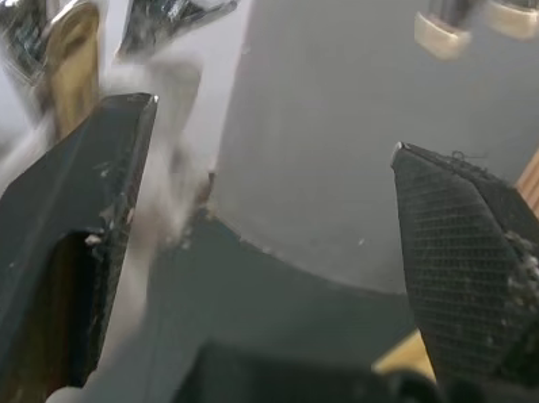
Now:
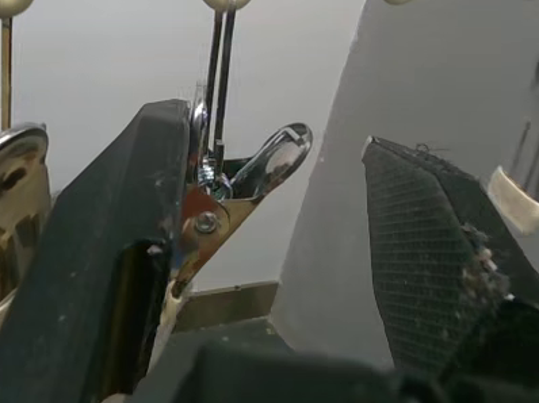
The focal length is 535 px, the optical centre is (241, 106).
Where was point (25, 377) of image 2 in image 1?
on the gripper
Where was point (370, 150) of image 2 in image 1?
on the gripper
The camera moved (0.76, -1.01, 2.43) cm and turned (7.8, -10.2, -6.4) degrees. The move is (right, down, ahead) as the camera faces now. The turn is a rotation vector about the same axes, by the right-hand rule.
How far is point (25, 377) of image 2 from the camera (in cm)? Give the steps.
In image 1: it moves with the camera, so can't triangulate
Depth by eye ≈ 5.0 cm
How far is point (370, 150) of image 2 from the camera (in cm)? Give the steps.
In image 1: it moves with the camera, so can't triangulate
Depth by eye ≈ 10.3 cm
